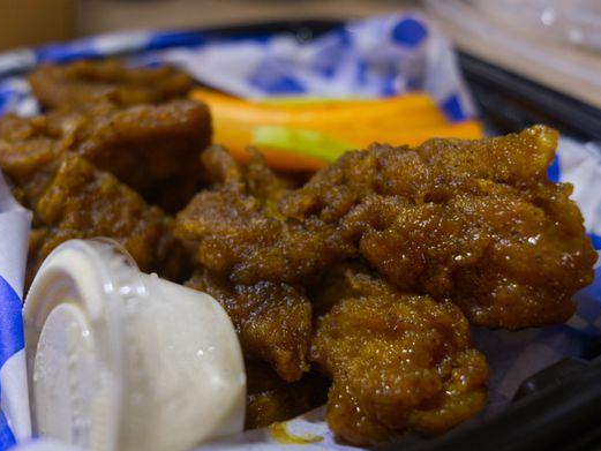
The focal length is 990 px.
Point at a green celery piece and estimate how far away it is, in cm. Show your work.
Position in the image: (300, 142)
Endpoints: (254, 134), (354, 148)
Size in pixels = √((354 - 254)² + (148 - 134)²) = 101 px
Physical size ≈ 3.6 cm
Distance from the camera = focal length · physical size / size in pixels = 990 · 3.6 / 101 = 35.3 cm
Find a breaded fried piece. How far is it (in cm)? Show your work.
Position in the image: (461, 223)
Endpoints: (309, 181), (593, 262)
Size in pixels = √((593 - 309)² + (262 - 181)²) = 295 px
Physical size ≈ 7.8 cm
Distance from the camera = focal length · physical size / size in pixels = 990 · 7.8 / 295 = 26.2 cm
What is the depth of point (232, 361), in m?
0.248
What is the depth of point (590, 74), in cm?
44.5
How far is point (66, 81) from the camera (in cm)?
37.7
